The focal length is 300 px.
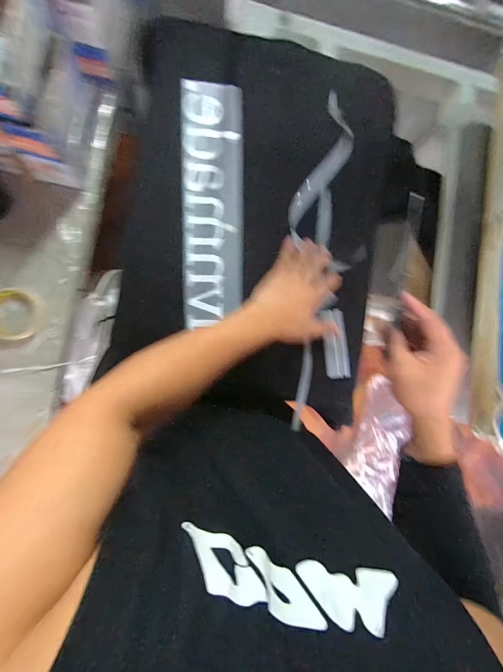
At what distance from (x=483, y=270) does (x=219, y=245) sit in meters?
0.405

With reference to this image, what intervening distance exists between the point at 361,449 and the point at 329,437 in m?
0.184

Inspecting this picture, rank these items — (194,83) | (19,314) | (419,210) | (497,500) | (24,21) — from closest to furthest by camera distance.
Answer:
(24,21) → (194,83) → (19,314) → (419,210) → (497,500)

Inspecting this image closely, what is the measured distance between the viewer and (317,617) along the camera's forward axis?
17.6cm

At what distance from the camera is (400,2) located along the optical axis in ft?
2.131

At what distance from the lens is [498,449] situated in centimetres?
40.9

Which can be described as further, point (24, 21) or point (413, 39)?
point (413, 39)

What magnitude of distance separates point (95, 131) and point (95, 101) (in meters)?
0.047

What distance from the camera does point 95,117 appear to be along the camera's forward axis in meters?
0.572

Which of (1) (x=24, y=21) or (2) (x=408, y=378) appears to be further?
(1) (x=24, y=21)

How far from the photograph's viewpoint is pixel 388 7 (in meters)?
0.666

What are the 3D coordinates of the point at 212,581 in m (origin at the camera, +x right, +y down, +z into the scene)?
(-0.022, 0.139, 0.173)

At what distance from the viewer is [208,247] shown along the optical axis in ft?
1.565

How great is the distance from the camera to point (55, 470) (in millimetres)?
214

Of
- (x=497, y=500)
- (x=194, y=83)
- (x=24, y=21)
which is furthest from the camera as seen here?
(x=497, y=500)

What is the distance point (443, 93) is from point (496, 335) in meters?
0.693

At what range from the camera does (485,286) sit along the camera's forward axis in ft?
1.493

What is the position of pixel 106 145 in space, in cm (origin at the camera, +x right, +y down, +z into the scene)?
(-28.8, -37.7, 60.2)

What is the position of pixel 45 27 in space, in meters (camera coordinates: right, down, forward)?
(-0.280, -0.418, 0.413)

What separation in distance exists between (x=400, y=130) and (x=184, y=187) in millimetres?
708

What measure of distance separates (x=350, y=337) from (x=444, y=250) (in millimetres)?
264

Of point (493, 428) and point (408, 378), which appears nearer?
point (408, 378)

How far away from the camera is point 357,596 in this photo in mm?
189
